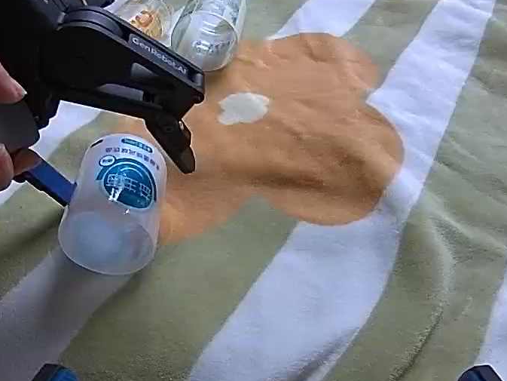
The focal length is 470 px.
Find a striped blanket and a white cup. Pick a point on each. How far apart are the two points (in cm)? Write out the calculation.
Striped blanket: at (465, 146), depth ≈ 33.1 cm
White cup: at (110, 225), depth ≈ 26.2 cm
Offset across the image ≈ 25.5 cm
Depth offset = 33.1 − 26.2 = 6.9 cm
Distance = √(offset across the image² + depth offset²) = √(25.5² + 6.9²) = 26.4 cm
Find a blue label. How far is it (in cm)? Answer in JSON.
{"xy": [126, 180], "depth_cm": 26.7}
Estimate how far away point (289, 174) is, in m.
0.323
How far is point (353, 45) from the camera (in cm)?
43.3
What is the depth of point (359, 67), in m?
0.407
